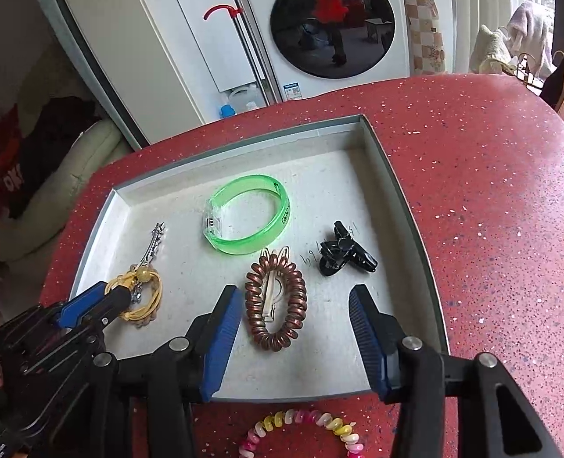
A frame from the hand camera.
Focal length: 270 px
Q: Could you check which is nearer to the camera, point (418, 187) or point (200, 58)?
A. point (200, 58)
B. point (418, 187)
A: B.
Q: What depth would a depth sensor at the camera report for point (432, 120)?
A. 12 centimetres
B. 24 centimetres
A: B.
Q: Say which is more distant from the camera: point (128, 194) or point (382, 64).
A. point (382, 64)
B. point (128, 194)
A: A.
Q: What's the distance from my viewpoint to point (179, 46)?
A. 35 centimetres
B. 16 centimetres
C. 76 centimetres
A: C.
